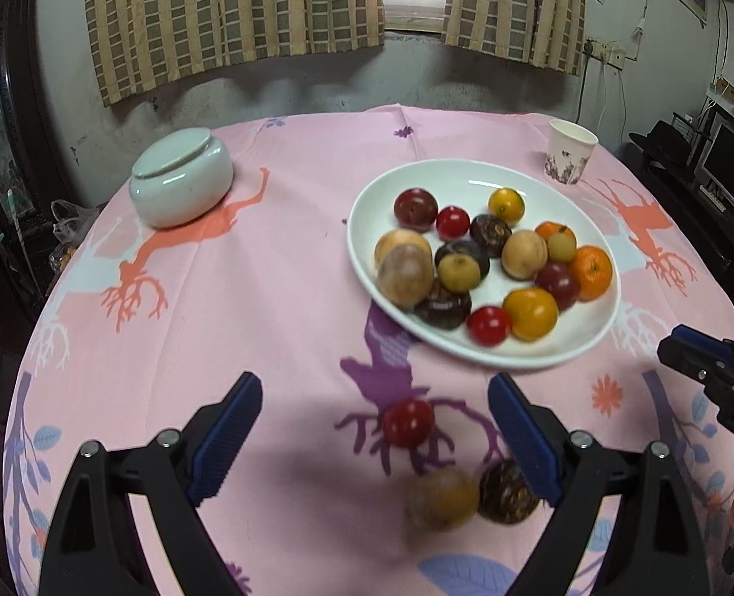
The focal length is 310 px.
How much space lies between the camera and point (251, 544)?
5.38 inches

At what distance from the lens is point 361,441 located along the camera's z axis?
7.02 inches

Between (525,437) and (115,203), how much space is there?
54.6cm

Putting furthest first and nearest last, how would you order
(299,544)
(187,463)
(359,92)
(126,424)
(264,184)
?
(359,92) → (264,184) → (126,424) → (299,544) → (187,463)

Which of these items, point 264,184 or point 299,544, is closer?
point 299,544

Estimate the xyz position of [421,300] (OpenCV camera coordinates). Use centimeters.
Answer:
(3.6, 0.2, 20.4)

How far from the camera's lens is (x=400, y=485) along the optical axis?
162mm

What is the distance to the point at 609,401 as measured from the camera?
18.0 centimetres

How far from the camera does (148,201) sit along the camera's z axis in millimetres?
274

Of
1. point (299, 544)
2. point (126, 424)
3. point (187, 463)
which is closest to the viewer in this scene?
point (187, 463)

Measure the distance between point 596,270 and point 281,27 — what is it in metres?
0.806

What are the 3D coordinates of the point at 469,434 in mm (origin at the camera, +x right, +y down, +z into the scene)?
(66, 88, 179)

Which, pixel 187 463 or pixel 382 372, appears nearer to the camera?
pixel 187 463

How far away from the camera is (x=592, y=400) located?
0.601 ft

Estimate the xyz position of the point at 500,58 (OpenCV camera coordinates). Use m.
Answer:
(0.425, -0.765, 0.708)

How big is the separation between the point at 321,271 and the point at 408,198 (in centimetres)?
10.0

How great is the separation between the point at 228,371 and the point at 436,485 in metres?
0.159

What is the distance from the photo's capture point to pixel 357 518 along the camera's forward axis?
5.93 inches

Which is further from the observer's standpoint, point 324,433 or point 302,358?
point 302,358

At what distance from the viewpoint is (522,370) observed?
0.204 m

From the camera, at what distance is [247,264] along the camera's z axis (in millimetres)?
268

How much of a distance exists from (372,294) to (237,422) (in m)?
0.135

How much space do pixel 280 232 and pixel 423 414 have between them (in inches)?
8.50
